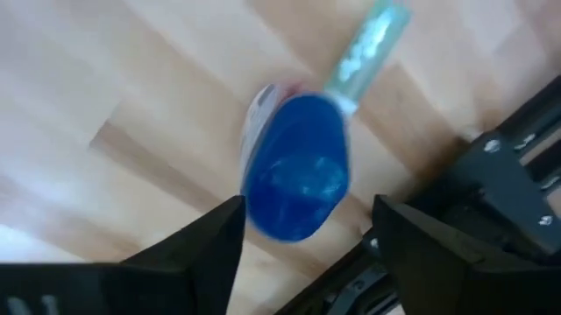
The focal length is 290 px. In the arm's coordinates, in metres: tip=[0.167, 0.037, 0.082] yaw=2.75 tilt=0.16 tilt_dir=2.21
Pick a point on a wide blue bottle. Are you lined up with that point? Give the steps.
Wide blue bottle: at (296, 166)
Going straight down, the gripper lands at: (309, 198)
Offset right in the image ≈ -0.005 m
Offset up in the image ≈ 0.013 m
Image right, in the arm's axes = (cos(yaw), sin(yaw)) = (cos(2.75), sin(2.75)) = (-0.924, 0.382)
Image up, in the arm's axes = (-sin(yaw), cos(yaw)) = (-0.382, -0.924)
Move = offset right · image right + offset up · image up = -0.005 · (-0.924, 0.382) + 0.013 · (-0.382, -0.924) = (0.000, -0.014) m
Goal = tip + move = (0.167, 0.037) + (0.000, -0.014) = (0.167, 0.023) m
Distance to move = √(0.000² + (-0.014)²) = 0.014 m
Lined up (within 0.02 m)? 0.014 < 0.02, so yes
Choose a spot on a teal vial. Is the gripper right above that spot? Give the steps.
Teal vial: at (368, 48)
Going straight down, the gripper lands at: (309, 198)
Offset right in the image ≈ 0.053 m
Offset up in the image ≈ 0.050 m
Image right, in the arm's axes = (cos(yaw), sin(yaw)) = (cos(2.75), sin(2.75)) = (-0.924, 0.382)
Image up, in the arm's axes = (-sin(yaw), cos(yaw)) = (-0.382, -0.924)
Move = offset right · image right + offset up · image up = 0.053 · (-0.924, 0.382) + 0.050 · (-0.382, -0.924) = (-0.068, -0.026) m
Goal = tip + move = (0.167, 0.037) + (-0.068, -0.026) = (0.099, 0.011) m
Distance to move = √((-0.068)² + (-0.026)²) = 0.073 m
Lined up (within 0.02 m)? 0.073 ≥ 0.02, so no
